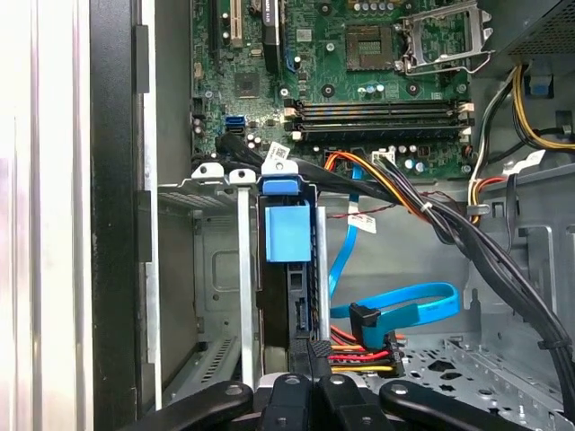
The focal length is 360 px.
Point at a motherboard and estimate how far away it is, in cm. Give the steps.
Pixel: (310, 76)
Edge pixels: (193, 89), (467, 89)
Apparent size = 467 - 193 = 274 px
Physical size: about 24.1 cm
Distance from the camera = focal length * physical size / apparent size = 360 * 24.1 / 274 = 31.7 cm
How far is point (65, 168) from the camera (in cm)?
33.0
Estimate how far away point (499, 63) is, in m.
0.297
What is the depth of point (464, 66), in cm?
29.5
